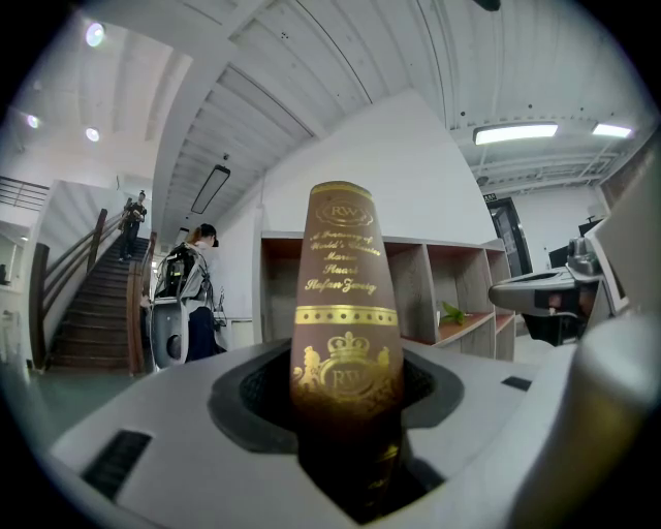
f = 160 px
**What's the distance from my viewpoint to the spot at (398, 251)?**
About 0.341 m.

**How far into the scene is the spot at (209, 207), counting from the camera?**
About 2.317 m.

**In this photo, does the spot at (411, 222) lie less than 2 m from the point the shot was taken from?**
Yes.

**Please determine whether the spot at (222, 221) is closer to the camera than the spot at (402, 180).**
No.

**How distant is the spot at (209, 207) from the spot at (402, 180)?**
About 3.111 m.

